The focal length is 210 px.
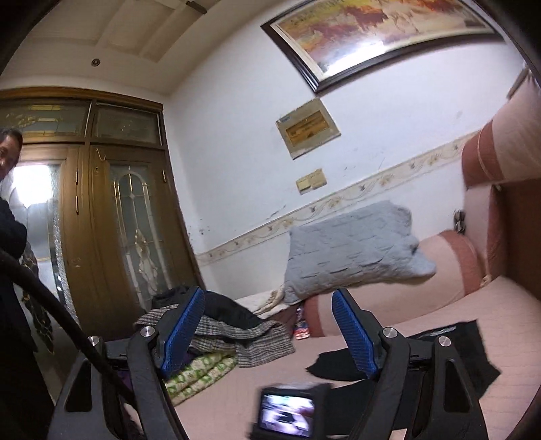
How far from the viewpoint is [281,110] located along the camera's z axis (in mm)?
1160

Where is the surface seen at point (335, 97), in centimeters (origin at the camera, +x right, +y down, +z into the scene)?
(39.0, -77.8, 97.2)

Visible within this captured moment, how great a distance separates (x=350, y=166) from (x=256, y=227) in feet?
2.196

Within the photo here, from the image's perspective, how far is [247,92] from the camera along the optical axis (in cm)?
129.5

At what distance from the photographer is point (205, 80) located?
1.555 metres

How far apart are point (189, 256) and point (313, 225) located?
96.6 centimetres

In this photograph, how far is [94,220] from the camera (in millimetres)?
999

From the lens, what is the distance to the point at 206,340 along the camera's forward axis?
2.056 ft

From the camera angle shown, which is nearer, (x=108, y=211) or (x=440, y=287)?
(x=440, y=287)

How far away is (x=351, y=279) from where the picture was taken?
2.469 ft

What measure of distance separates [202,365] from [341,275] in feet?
2.047

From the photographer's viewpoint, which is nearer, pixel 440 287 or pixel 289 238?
pixel 440 287

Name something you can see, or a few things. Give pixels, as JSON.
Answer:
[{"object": "person", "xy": [10, 237]}, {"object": "pants", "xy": [474, 361]}]

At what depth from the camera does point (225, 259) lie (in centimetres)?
146.1

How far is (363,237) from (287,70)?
3.985 ft

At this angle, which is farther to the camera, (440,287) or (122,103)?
(122,103)

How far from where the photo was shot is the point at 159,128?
1.709 metres

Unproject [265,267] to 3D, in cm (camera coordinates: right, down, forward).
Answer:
(-1.5, 21.4, 128.1)
